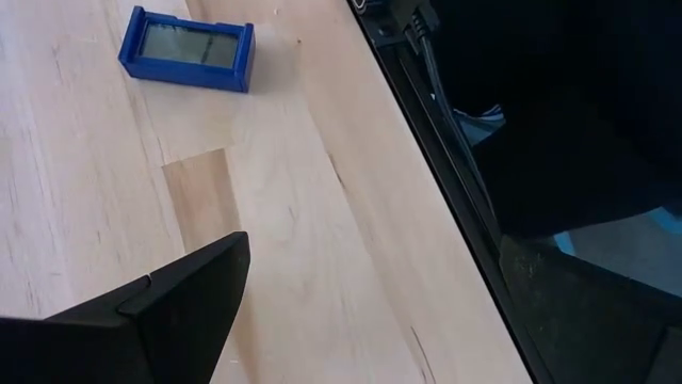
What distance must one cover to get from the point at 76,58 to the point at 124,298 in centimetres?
17.9

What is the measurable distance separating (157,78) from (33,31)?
0.072m

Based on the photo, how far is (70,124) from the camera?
0.172 m

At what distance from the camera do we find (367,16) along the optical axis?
0.676 feet

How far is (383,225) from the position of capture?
18.3 centimetres

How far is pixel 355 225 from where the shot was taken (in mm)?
181

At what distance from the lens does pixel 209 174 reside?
0.578 feet

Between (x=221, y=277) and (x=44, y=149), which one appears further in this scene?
(x=44, y=149)

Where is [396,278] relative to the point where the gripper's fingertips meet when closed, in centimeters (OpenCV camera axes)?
(1.7, 2.4, 6.7)

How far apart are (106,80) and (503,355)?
0.252m

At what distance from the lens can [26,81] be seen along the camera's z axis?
17.5 centimetres

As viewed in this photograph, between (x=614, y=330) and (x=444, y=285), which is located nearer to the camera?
(x=614, y=330)

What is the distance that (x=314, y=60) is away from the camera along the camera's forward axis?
206 millimetres

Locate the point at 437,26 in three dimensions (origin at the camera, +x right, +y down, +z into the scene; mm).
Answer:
(48, -85, 173)

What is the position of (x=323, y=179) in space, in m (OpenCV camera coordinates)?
(-0.010, -0.008, 0.185)

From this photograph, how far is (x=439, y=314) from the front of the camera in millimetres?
174

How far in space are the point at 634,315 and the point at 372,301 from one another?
4.69 inches

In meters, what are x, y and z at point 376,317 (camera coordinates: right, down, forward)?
(0.017, 0.060, 0.169)

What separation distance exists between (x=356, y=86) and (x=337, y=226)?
0.280ft

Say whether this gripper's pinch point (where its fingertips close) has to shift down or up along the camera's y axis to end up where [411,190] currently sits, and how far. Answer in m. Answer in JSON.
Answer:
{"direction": "up", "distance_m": 0.022}

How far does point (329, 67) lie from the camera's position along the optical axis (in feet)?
0.676

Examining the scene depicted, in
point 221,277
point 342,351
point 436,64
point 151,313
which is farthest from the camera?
point 436,64

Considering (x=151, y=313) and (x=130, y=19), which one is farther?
(x=130, y=19)

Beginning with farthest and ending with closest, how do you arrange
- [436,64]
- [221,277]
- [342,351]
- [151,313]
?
[436,64] → [342,351] → [221,277] → [151,313]

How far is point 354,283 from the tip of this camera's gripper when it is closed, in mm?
68

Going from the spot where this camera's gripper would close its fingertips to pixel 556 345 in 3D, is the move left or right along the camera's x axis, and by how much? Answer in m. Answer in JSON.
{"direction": "right", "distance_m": 0.042}

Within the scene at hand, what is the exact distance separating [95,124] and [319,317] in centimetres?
14.9
